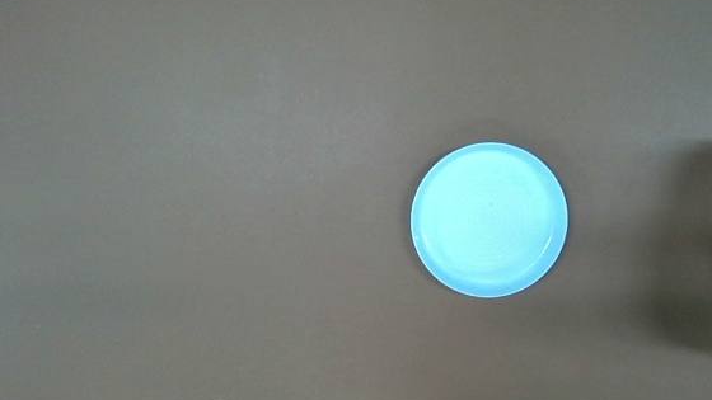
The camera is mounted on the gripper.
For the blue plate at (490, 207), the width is 18.6cm.
